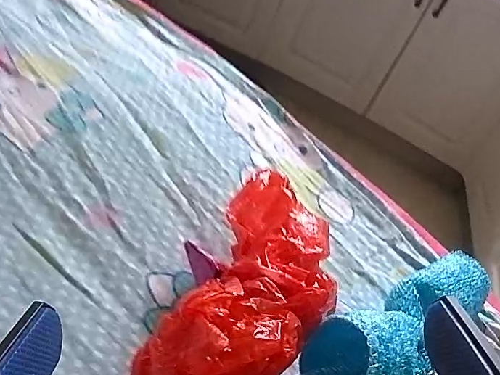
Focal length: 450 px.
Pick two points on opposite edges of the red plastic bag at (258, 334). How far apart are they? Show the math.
True size ≈ 4.2 cm
Opposite edges: (196, 288), (292, 360)
Apparent size = √((292 − 196)² + (360 − 288)²) = 120 px
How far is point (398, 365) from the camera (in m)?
0.16
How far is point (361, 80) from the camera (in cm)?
140.2
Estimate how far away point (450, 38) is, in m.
1.21
